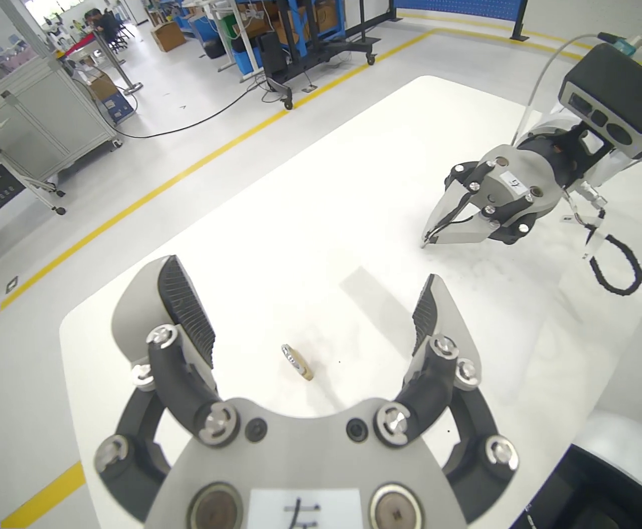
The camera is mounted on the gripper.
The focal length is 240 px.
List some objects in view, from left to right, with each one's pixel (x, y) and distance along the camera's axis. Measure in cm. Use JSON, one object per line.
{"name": "cardboard box", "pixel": [102, 86], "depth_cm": 267.2}
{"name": "black office chair", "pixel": [115, 41], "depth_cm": 545.3}
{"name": "blue box", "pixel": [118, 108], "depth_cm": 291.2}
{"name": "cardboard box", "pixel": [168, 36], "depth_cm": 466.2}
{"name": "blue box", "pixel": [242, 60], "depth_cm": 265.8}
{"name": "cardboard box", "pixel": [254, 26], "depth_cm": 241.2}
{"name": "black wheeled stand", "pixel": [278, 71], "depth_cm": 210.8}
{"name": "cardboard box", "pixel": [326, 12], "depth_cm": 239.1}

